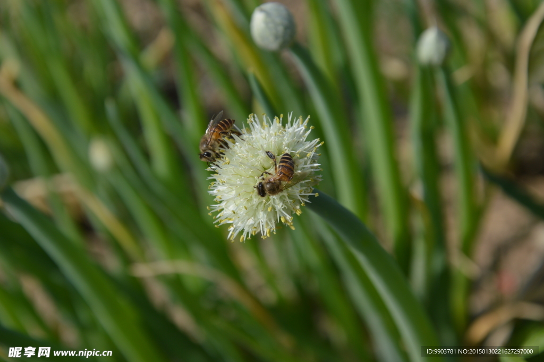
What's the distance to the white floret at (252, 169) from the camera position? roughly 165 mm
